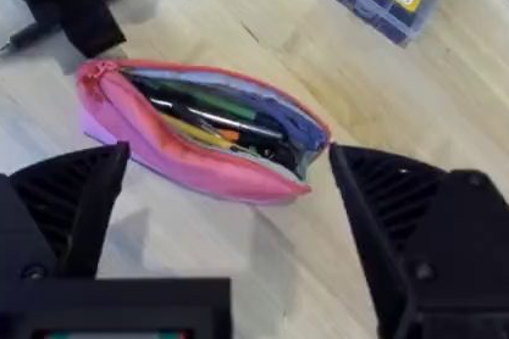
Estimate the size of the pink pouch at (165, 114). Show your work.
True size ≈ 22.2 cm
Edges: (77, 85), (310, 163)
Size in pixels = √((310 − 77)² + (163 − 85)²) = 246 px
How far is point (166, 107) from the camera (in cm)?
39.9
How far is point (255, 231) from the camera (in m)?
0.435
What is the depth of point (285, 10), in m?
0.506
